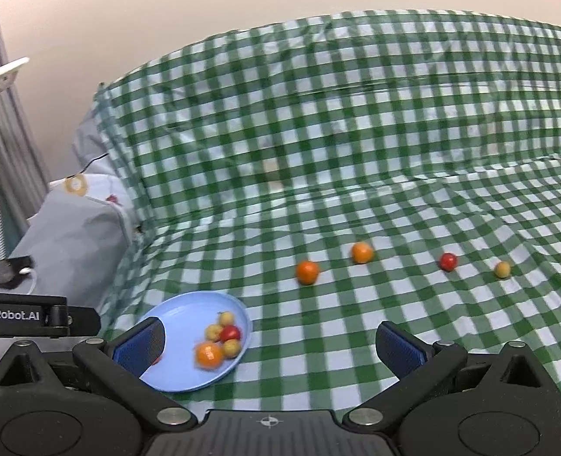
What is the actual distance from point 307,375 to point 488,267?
34.5 cm

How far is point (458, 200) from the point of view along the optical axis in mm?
626

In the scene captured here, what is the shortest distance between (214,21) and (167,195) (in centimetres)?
51.6

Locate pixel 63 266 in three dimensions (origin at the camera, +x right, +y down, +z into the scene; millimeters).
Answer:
(-386, 64, 485)

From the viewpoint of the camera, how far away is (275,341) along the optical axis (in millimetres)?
434

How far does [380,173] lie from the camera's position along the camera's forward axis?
0.776 m

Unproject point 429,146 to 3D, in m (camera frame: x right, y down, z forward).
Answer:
(0.372, -0.208, 0.740)

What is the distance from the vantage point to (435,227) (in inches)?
22.68

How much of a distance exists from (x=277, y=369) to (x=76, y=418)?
0.375 m

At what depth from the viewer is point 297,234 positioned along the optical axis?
648 millimetres

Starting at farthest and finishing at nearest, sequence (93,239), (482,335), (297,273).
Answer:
(93,239) > (297,273) > (482,335)

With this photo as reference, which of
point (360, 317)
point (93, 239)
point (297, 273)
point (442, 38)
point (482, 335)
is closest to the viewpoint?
point (482, 335)

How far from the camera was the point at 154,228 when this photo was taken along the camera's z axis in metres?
0.760

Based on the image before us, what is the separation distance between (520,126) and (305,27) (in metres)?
0.632

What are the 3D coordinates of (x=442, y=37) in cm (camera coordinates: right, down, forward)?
(41.3, -48.9, 65.1)

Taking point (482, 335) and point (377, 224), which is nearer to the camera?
point (482, 335)

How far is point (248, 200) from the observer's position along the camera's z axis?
800mm

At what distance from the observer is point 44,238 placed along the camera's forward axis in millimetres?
512

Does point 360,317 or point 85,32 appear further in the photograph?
point 85,32

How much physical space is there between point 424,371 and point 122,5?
110.7 cm

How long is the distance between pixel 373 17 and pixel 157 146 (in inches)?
24.50

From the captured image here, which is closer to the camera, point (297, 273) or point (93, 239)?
point (297, 273)

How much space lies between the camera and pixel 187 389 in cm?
35.8
